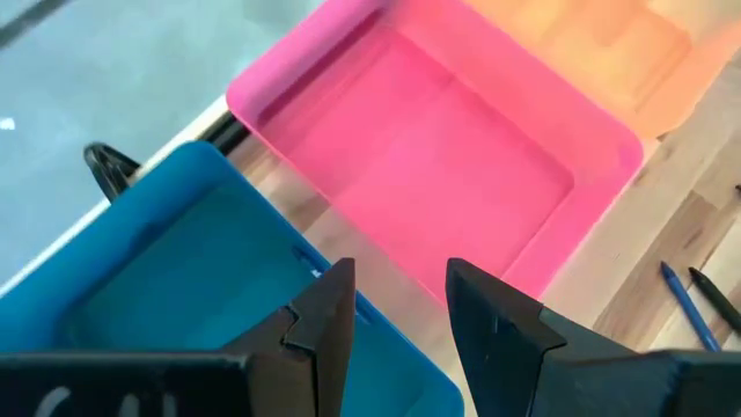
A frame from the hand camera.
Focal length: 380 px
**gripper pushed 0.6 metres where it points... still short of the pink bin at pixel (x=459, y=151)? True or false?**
False

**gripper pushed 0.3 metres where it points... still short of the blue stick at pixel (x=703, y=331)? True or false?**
False

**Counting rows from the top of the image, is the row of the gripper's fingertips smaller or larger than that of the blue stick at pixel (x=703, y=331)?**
Smaller

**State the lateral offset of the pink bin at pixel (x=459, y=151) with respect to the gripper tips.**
Right: 0.06 metres

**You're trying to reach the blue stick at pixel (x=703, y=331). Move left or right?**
Right

